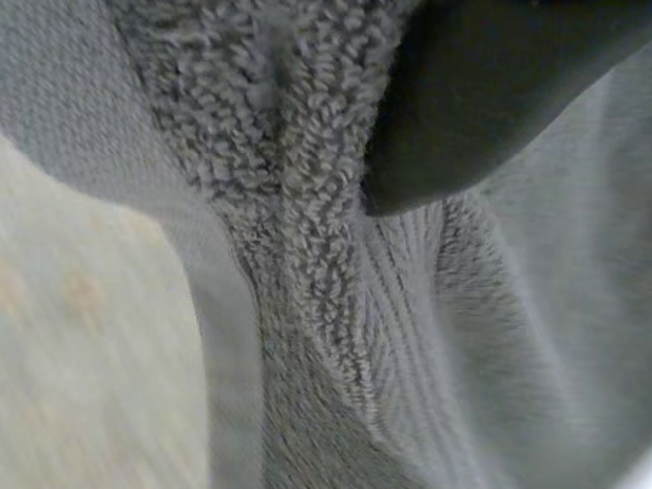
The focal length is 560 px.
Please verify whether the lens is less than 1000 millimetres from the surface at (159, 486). yes
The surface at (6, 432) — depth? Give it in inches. 18.8 inches
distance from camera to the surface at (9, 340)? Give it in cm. 49.3 centimetres
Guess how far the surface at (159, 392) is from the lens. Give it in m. 0.527 metres
